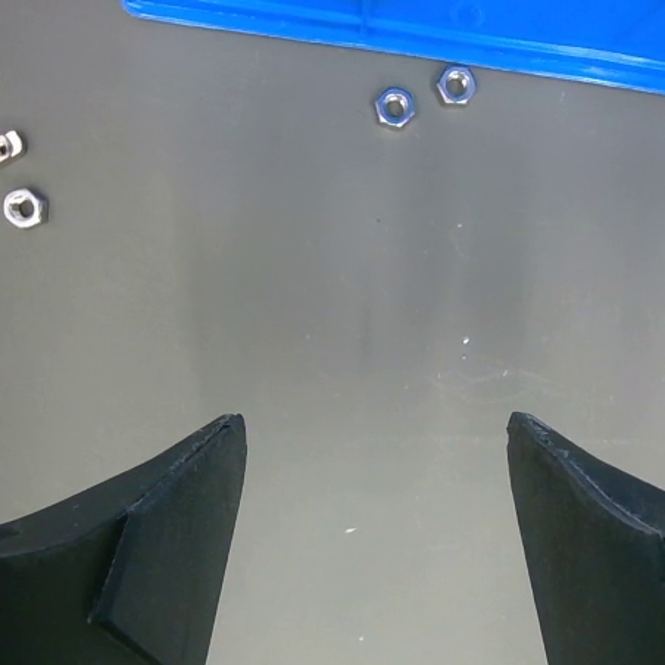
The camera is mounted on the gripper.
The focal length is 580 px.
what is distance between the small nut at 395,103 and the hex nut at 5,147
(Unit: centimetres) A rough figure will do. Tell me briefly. Estimated: 14 centimetres.
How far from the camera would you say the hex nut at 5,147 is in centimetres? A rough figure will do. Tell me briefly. I'd estimate 21 centimetres.
